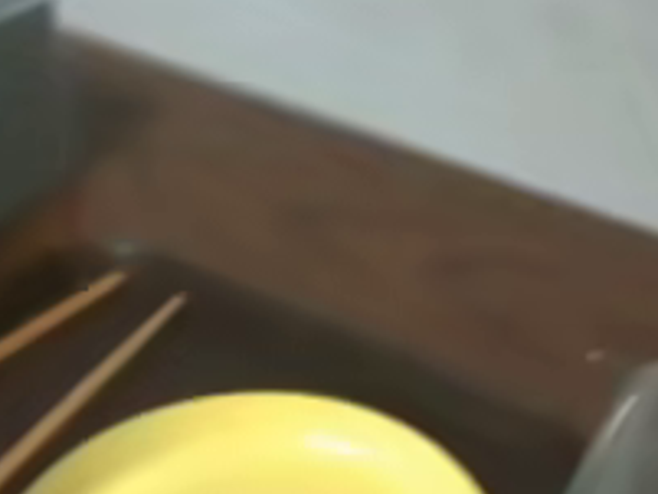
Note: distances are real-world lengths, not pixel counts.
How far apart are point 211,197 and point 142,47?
183 millimetres

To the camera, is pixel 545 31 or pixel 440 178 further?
pixel 440 178

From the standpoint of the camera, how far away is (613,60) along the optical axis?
0.599 metres

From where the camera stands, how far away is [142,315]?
0.555 metres

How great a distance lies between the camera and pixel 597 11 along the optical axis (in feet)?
1.937

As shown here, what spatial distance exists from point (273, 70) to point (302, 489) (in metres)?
0.351

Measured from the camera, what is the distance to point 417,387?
515 mm

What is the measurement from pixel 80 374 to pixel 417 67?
0.281 m

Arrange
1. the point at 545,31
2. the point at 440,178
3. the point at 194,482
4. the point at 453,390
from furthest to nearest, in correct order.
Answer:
the point at 440,178, the point at 545,31, the point at 453,390, the point at 194,482

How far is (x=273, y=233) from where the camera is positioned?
621 millimetres

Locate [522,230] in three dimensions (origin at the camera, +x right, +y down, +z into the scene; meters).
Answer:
(0.115, -0.010, 0.631)

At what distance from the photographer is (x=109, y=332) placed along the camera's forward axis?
1.791 feet

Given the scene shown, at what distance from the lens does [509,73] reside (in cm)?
63.9

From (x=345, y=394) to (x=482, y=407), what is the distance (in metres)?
0.065

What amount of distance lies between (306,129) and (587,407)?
0.292m

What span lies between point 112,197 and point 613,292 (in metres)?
0.283

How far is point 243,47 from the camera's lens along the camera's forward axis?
738 mm

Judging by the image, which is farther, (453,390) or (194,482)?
(453,390)

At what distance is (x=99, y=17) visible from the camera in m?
0.792

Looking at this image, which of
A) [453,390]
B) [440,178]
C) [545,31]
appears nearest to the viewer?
[453,390]

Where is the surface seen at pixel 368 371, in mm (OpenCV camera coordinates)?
(20, 60, 524)

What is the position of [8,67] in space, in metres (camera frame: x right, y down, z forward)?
(-0.154, -0.088, 0.601)
